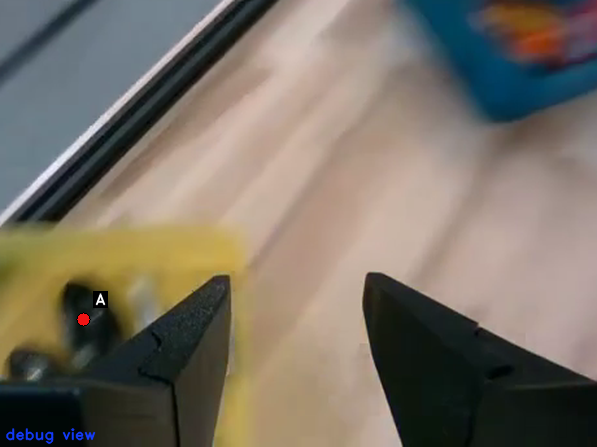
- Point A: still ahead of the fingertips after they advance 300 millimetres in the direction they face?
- Nope
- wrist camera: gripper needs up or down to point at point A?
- Down
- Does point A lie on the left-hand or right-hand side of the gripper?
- Left
